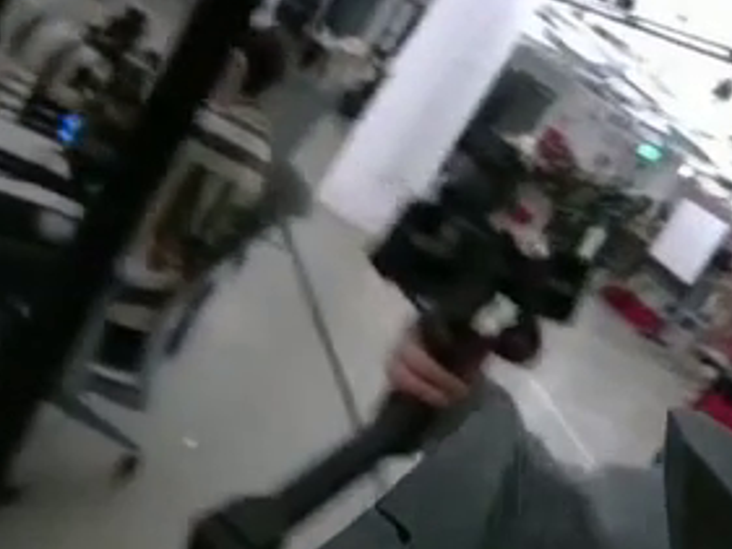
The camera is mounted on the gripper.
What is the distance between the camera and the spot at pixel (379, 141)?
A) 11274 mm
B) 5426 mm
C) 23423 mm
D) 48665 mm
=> B)
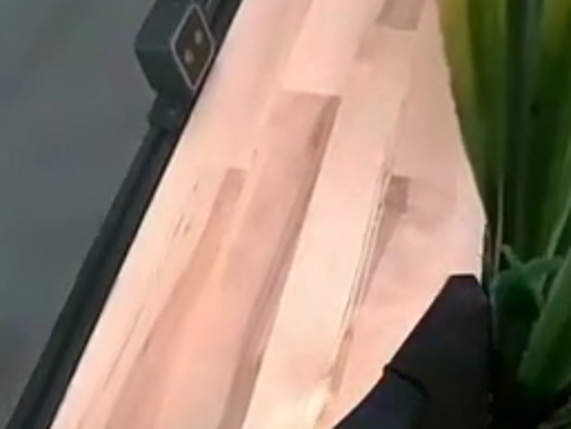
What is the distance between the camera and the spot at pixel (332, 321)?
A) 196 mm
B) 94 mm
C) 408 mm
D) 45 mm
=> C)
